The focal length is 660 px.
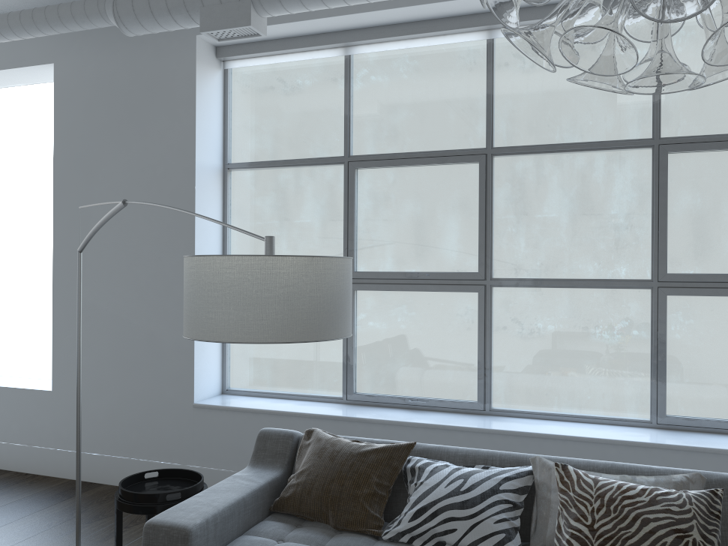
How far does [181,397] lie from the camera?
4.28 metres

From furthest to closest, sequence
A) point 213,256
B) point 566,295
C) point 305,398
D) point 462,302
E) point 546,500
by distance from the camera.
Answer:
point 566,295 > point 462,302 > point 305,398 > point 546,500 > point 213,256

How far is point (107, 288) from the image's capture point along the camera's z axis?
14.7ft

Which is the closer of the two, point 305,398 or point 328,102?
point 305,398

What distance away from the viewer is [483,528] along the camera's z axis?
243cm

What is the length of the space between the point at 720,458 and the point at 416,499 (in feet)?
5.37

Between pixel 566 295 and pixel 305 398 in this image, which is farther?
pixel 566 295

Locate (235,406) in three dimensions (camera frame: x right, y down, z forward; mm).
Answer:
(-797, 828, 4145)

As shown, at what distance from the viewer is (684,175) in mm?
20929

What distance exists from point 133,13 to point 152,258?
1.52 m

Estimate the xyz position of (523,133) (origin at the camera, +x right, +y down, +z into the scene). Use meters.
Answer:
(4.91, -4.30, 20.37)

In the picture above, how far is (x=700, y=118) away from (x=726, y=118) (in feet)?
2.99

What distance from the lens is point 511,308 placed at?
1962cm

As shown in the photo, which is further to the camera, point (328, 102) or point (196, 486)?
point (328, 102)

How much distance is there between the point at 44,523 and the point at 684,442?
11.4ft

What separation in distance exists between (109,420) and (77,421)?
1298mm

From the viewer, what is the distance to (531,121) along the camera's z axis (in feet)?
65.5

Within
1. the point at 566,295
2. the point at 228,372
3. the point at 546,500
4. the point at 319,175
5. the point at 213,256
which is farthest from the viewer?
the point at 566,295

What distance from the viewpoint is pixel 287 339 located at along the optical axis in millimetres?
1527

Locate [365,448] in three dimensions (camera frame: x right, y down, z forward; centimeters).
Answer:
(1, 74, 280)

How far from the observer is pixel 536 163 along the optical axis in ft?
63.4

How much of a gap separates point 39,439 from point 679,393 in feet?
65.0

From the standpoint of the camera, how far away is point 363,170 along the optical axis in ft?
58.9
